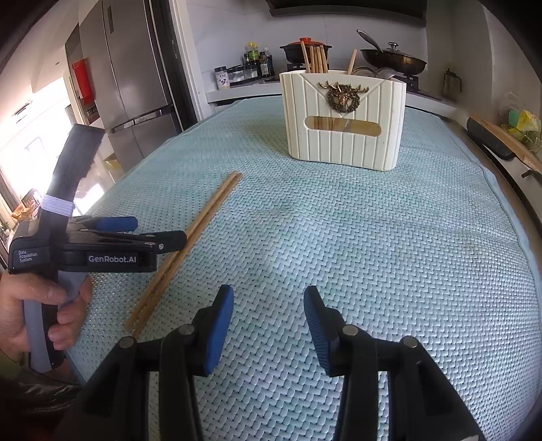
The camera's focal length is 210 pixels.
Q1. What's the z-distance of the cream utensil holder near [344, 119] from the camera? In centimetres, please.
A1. 21.2

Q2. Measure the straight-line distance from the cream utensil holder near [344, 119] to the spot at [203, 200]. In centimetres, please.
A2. 20.2

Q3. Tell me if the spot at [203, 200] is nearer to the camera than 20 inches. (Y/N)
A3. Y

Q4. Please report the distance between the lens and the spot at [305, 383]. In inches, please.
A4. 4.0

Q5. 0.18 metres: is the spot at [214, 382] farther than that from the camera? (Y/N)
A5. N

